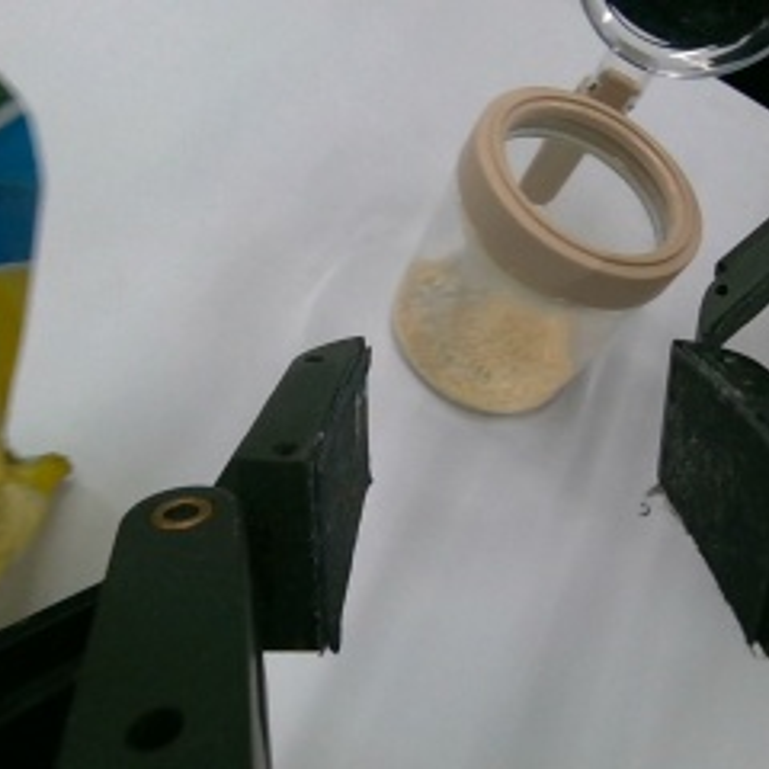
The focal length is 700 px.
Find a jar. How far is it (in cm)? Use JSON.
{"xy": [530, 270], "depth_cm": 20.3}
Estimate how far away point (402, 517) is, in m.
0.242
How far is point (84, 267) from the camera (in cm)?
24.5
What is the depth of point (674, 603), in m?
0.264
